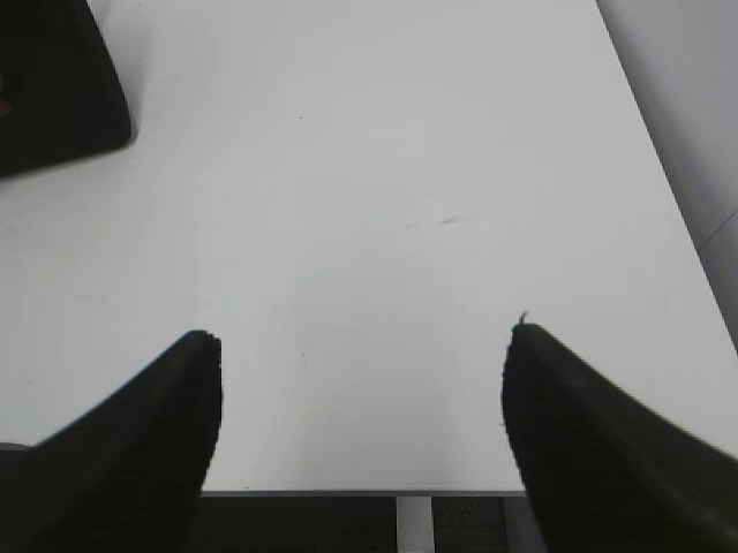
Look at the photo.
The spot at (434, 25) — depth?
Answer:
Roughly 0.514 m from the viewpoint.
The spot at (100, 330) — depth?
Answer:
Roughly 0.338 m from the viewpoint.
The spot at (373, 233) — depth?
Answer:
Roughly 0.388 m from the viewpoint.
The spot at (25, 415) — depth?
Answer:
Roughly 0.310 m from the viewpoint.
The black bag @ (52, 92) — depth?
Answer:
Roughly 0.359 m from the viewpoint.
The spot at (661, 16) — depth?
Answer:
Roughly 0.513 m from the viewpoint.
